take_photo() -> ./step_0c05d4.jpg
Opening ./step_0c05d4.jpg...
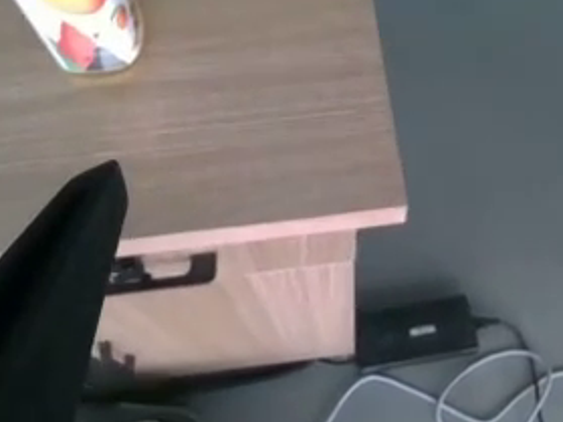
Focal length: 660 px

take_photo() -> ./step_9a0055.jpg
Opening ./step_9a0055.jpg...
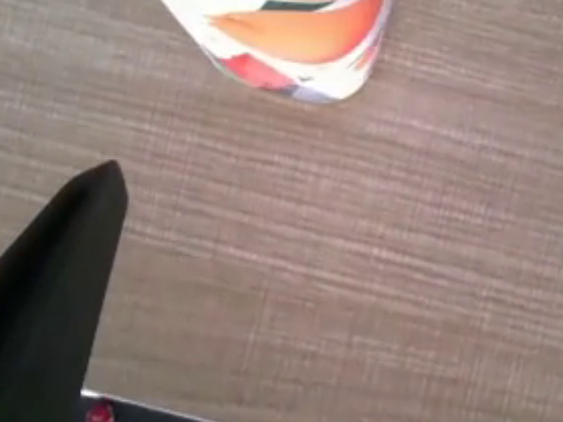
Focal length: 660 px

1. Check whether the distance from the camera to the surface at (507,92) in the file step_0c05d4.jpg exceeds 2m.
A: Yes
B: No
B: No
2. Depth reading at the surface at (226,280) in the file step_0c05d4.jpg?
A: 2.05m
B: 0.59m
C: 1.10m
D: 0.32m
B: 0.59m
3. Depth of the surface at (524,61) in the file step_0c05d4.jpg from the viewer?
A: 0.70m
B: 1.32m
B: 1.32m
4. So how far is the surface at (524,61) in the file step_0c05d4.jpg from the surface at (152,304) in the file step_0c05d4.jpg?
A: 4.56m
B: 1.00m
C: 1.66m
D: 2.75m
B: 1.00m
